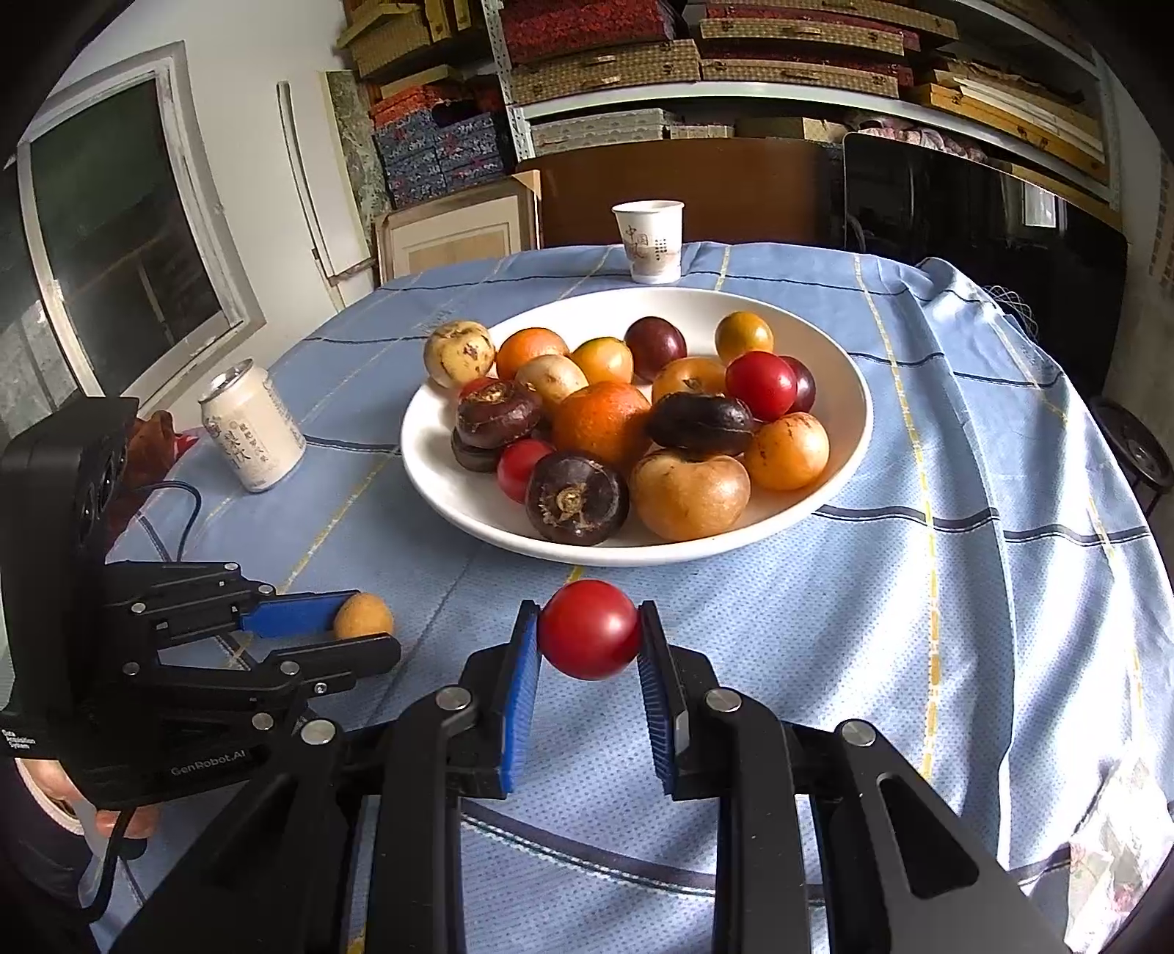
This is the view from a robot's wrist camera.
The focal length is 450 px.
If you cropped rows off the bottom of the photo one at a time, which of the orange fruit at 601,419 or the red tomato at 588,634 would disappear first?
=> the red tomato
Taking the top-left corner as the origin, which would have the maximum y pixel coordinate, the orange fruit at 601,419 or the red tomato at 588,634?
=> the red tomato
